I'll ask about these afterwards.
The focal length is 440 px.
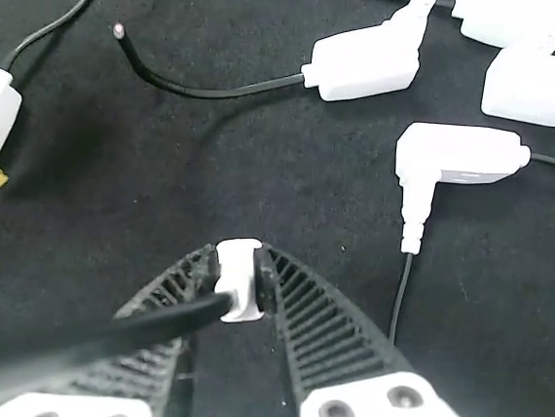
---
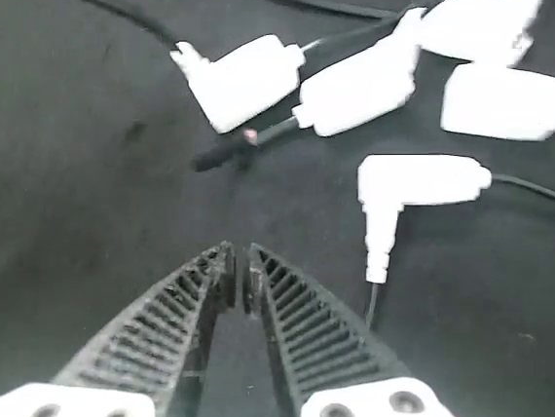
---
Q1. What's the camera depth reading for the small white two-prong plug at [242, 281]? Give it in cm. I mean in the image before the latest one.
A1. Around 12.6 cm.

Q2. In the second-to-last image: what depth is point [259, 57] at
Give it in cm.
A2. Roughly 24.1 cm from the viewpoint.

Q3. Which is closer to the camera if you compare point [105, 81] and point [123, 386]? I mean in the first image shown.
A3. Point [123, 386] is the nearer one.

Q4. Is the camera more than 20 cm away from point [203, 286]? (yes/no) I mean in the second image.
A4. no

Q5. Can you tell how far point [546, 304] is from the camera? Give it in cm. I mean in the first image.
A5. The depth is 20.2 cm.

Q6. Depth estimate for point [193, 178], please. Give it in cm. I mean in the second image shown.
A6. It's 22.8 cm away.

